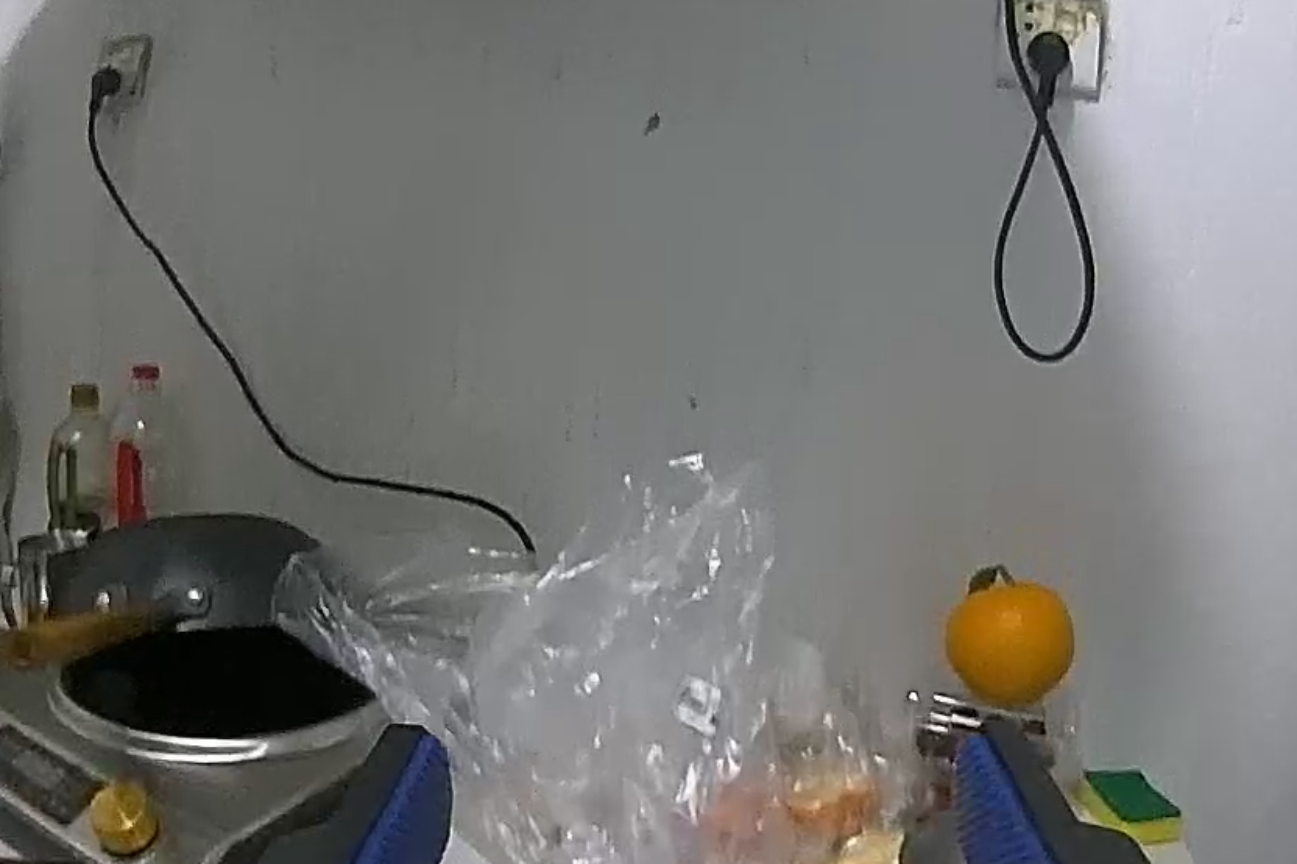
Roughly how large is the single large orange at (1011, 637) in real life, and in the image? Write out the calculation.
True span ≈ 9.6 cm
Edges: (978, 704), (1038, 584)
Span in the image = √((1038 − 978)² + (704 − 584)²) = 134 px
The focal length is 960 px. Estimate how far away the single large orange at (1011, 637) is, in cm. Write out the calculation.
Depth = focal length × true span ÷ span in the image = 960 × 9.6 ÷ 134 = 68.8 cm
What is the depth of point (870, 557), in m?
0.784
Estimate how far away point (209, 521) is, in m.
0.700
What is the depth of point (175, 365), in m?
0.924
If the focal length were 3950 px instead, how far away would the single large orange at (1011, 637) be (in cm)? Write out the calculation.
Depth = focal length × true span ÷ span in the image = 3950 × 9.6 ÷ 134 = 283.0 cm
